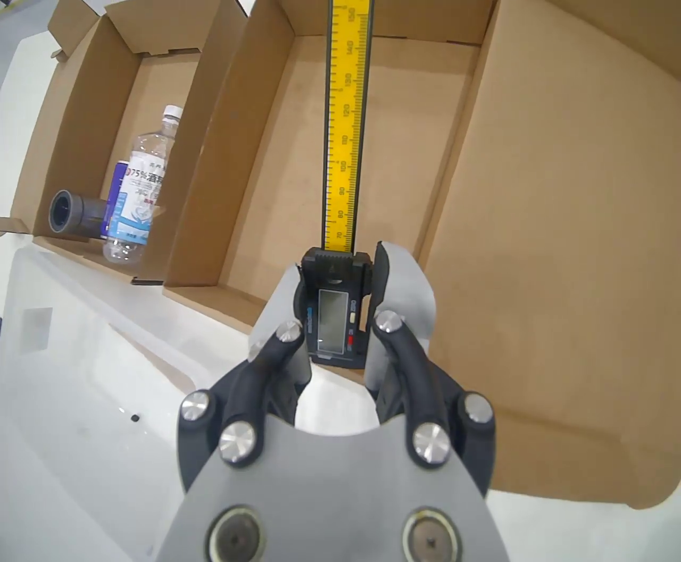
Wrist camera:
distance camera the open brown cardboard box seen at 415,105
Use centimetres. Round it. Leave out the unit.
Answer: 24
Not the pixel distance, the real one: how far is the translucent white plastic bin seen at 80,330 from the yellow-scaled digital caliper seen at 344,133? Use centimetres. Round it. Leave out the unit.
Answer: 48
The translucent white plastic bin seen at 80,330 — depth? Use centimetres. Round it. Leave out the unit.
Answer: 35
nearer the camera? the dark grey tube seen at 71,212 or the yellow-scaled digital caliper seen at 344,133
Answer: yellow-scaled digital caliper
In this picture, how far from the camera is pixel 148,299? Use centimetres. Round it. Leave out the unit.
Answer: 31
Find the depth of pixel 568,205. Use centimetres. Round it. Leave out the unit.
Answer: 17
Checking: how far is the dark grey tube seen at 71,212 from pixel 443,289? Use centimetres. Round it. Leave out the unit.
Answer: 39
